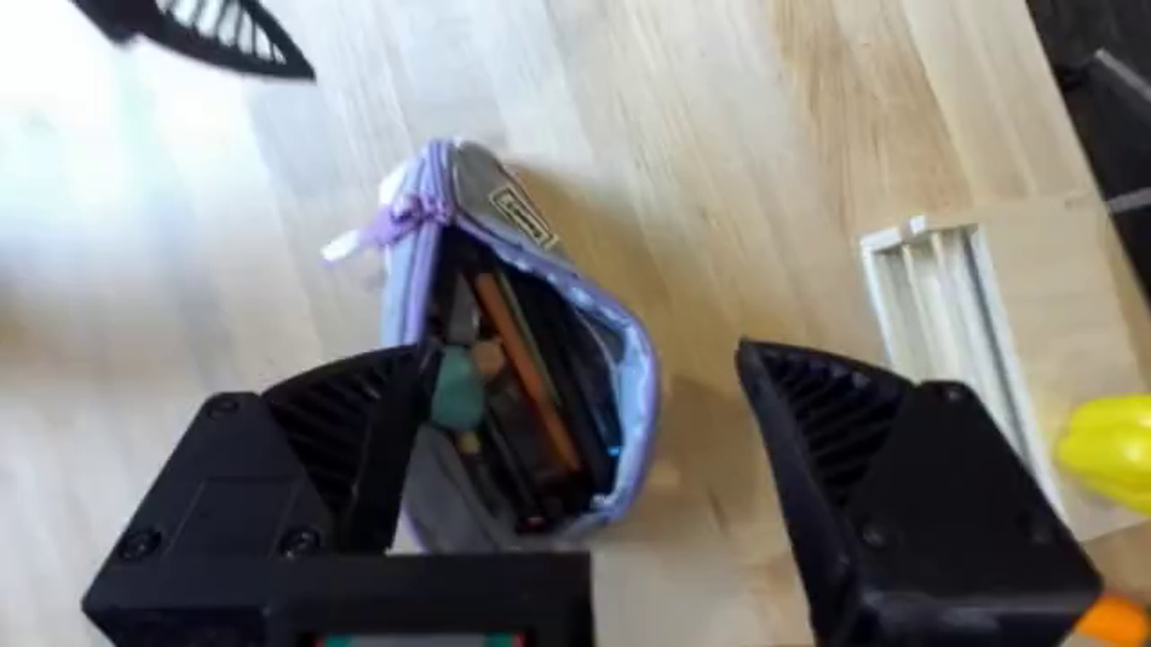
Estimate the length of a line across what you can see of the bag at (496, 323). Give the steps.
Real size ≈ 21.2 cm
Endpoints: (440, 141), (563, 540)
Size in the image = sqrt((563 - 440)^2 + (540 - 141)^2) = 418 px
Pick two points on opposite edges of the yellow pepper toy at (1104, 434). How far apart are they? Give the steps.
Real size ≈ 4.7 cm
Endpoints: (1104, 398), (1104, 495)
Size in the image = 495 - 398 = 97 px
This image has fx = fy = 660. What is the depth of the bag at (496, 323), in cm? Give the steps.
Depth = focal length * real size / size in the image = 660 * 21.2 / 418 = 33.5 cm
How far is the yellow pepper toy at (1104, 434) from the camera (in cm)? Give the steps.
Depth = focal length * real size / size in the image = 660 * 4.7 / 97 = 32.0 cm
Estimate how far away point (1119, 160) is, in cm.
119.4
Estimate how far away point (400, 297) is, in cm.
29.4
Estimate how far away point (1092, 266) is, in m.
0.368
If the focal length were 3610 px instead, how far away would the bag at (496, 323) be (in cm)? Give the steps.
Depth = focal length * real size / size in the image = 3610 * 21.2 / 418 = 183.1 cm
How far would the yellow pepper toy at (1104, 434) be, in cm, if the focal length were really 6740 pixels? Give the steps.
Depth = focal length * real size / size in the image = 6740 * 4.7 / 97 = 326.6 cm
